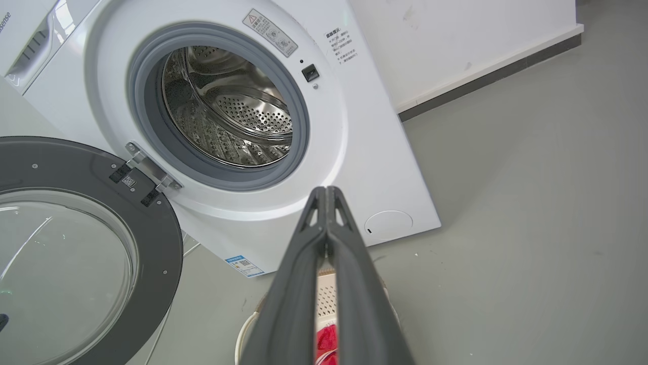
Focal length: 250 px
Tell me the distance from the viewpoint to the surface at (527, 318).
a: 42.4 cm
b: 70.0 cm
a
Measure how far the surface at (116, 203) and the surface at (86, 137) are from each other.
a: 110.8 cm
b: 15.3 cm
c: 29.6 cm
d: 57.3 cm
b
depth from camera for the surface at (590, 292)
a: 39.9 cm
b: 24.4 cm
a
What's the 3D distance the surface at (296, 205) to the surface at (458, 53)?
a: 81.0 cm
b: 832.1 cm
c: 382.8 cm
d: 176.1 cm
a
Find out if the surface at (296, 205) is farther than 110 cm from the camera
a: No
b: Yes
a
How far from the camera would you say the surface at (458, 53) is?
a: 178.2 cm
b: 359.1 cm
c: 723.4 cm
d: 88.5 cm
d
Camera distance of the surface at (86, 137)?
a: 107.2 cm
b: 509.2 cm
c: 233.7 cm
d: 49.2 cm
d
